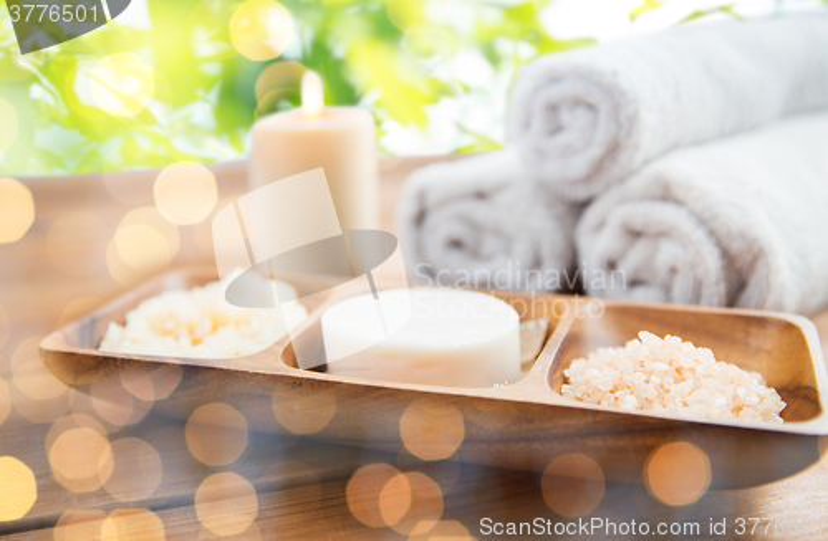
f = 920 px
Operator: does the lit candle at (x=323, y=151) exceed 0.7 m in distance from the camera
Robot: No
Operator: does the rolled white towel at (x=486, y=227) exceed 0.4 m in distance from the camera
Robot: Yes
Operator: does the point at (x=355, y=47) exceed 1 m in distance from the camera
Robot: No
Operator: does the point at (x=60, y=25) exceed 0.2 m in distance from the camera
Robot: Yes
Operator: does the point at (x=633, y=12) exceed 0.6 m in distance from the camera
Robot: Yes
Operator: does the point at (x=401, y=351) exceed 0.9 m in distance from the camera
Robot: No
